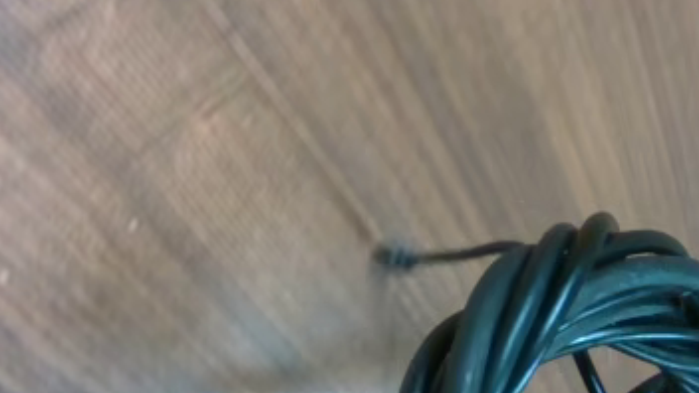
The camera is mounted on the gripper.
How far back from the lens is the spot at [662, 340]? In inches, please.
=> Maybe 4.3 in.
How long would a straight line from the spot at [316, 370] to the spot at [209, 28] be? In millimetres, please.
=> Straight line: 115 mm.
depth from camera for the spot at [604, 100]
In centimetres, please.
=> The spot at [604, 100] sits about 30.1 cm away.
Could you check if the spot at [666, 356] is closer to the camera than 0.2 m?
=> Yes
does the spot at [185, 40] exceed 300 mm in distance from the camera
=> No
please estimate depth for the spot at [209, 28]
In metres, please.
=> About 0.189 m from the camera.
